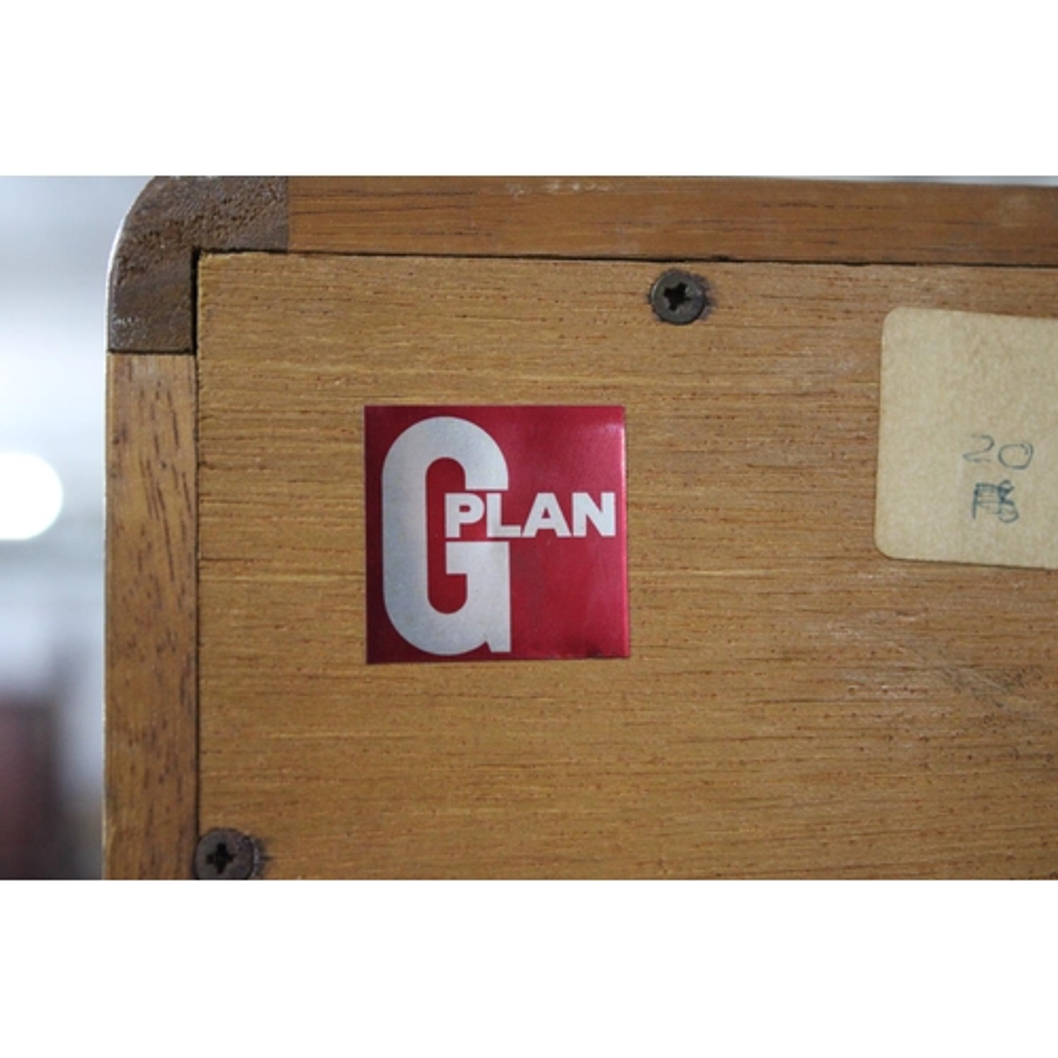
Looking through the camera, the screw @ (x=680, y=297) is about 276 millimeters away.
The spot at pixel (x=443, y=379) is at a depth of 272 millimeters.
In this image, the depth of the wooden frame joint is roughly 270 millimeters.
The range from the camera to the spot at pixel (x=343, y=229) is 272 millimeters.
